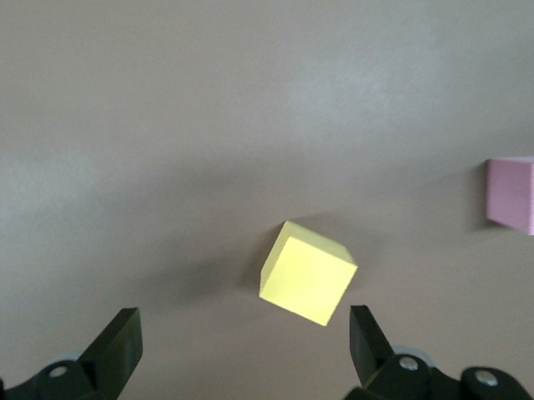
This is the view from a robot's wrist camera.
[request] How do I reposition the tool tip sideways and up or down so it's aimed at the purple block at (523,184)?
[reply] right by 22.6 cm, up by 4.2 cm
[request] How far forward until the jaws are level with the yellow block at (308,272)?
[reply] 12.9 cm
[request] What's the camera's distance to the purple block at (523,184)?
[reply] 29.6 cm
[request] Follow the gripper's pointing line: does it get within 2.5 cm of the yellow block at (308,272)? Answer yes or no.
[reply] no
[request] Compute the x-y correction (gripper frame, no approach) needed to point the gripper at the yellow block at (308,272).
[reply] right by 4.4 cm, down by 3.1 cm
